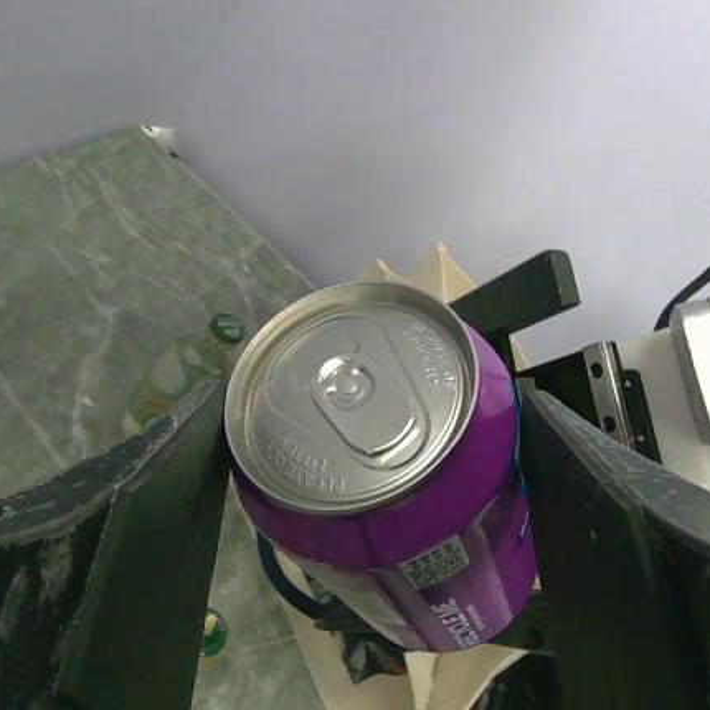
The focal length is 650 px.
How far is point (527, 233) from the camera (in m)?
0.763
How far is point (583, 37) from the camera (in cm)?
64.9
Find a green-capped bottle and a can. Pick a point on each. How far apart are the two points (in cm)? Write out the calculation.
Green-capped bottle: pixel (194, 359), depth ≈ 50.4 cm
Can: pixel (373, 408), depth ≈ 12.7 cm
Gap across the image ≈ 14.9 cm
Depth gap = 50.4 − 12.7 = 37.7 cm
Total distance = √(gap across the image² + depth gap²) = √(14.9² + 37.7²) = 40.5 cm
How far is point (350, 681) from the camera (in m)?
0.556
